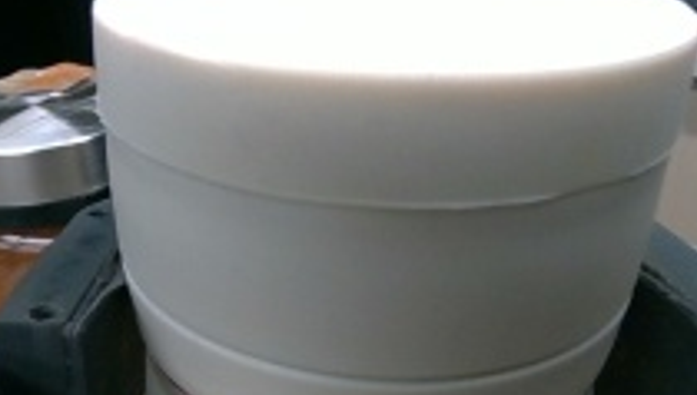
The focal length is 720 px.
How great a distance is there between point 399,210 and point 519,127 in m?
0.011

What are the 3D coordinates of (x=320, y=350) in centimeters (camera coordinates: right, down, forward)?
(-0.2, 1.3, 6.1)

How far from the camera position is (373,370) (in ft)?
0.202

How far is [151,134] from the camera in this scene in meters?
0.058

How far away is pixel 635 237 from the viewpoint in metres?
0.068

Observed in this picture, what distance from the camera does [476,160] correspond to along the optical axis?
0.177 ft

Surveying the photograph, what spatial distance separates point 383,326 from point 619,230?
0.023m

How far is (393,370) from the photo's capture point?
0.203 feet

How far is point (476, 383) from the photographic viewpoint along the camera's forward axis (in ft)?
0.211

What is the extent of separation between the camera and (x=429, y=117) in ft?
0.171

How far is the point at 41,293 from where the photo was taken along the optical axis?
7.5 cm

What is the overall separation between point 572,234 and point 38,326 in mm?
51

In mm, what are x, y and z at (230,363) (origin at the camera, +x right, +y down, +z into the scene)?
(-11, 15, 64)

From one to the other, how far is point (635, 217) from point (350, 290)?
0.087ft

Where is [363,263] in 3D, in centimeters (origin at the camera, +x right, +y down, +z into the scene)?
(0.1, 0.5, 5.7)

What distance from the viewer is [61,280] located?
0.257 feet
